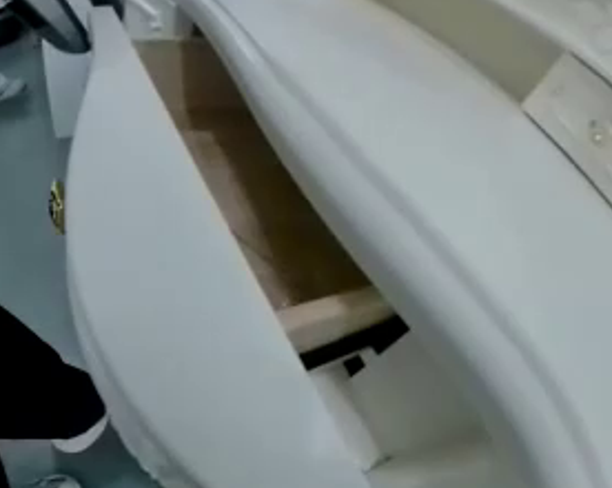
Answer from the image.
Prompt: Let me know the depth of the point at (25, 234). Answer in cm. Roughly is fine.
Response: 90

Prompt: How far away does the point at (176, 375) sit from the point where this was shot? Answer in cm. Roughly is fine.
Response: 8

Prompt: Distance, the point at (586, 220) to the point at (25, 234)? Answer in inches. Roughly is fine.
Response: 50

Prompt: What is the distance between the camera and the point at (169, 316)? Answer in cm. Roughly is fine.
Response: 8

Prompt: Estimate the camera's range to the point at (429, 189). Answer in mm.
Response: 110

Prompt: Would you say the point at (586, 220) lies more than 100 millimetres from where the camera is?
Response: Yes.

